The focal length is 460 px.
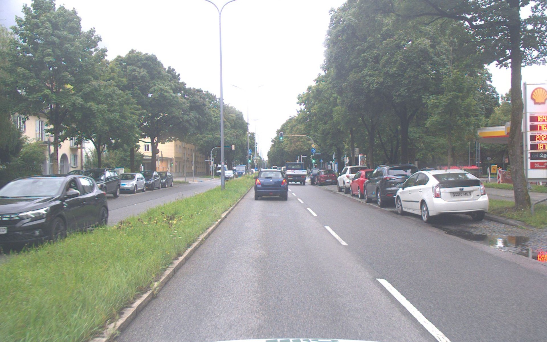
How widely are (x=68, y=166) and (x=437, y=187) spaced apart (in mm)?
49234

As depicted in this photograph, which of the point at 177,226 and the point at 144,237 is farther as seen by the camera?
the point at 177,226

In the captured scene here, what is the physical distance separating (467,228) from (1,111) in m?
25.6

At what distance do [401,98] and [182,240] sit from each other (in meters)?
16.2

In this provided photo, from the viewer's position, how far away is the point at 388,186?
18.7 metres

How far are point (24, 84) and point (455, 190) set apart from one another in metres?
23.1

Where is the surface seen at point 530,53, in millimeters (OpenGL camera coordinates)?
(8714, 3792, -15900)

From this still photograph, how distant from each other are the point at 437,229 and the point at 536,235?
234cm

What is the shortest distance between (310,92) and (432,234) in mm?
38221

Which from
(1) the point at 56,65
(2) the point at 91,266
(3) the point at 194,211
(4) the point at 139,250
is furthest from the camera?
(1) the point at 56,65

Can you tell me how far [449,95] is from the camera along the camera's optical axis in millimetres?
19323

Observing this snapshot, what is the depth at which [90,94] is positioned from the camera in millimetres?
26970

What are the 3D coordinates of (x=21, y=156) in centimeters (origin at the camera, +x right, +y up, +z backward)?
(-2029, 91, -3642)

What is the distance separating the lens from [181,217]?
1103 centimetres

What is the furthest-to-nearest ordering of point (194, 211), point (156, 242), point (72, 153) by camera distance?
1. point (72, 153)
2. point (194, 211)
3. point (156, 242)

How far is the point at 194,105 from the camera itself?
4835 centimetres

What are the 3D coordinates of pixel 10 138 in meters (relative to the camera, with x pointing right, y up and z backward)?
(-17.23, 1.79, -29.68)

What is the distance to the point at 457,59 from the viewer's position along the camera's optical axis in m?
16.6

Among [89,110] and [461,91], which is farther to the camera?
[89,110]

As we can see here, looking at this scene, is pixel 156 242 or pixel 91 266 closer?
pixel 91 266

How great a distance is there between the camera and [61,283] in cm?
459

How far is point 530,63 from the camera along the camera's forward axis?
15.9 meters

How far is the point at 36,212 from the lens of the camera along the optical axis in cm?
906
